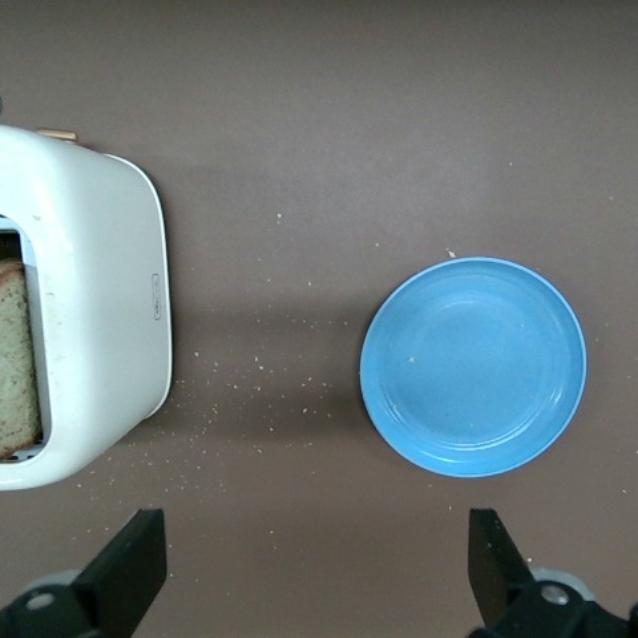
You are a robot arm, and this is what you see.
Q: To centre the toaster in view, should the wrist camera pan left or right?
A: left
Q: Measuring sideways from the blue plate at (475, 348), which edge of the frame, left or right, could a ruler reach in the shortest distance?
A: right
